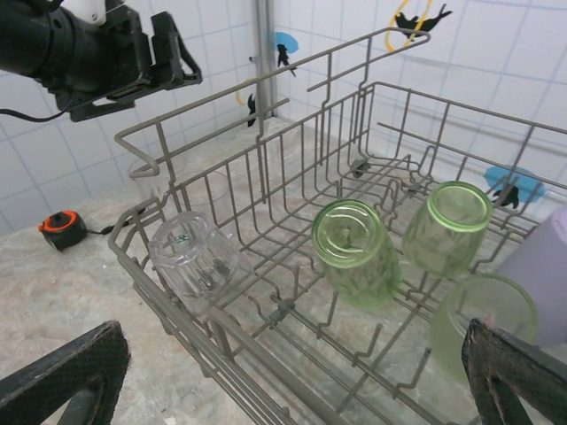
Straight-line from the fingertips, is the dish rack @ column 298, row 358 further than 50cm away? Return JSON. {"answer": false}
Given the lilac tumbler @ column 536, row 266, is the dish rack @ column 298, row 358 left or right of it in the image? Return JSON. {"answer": "left"}
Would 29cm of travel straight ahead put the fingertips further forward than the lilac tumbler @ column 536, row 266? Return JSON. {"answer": true}
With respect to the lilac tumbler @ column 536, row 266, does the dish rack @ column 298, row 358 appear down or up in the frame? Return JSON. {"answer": "down"}
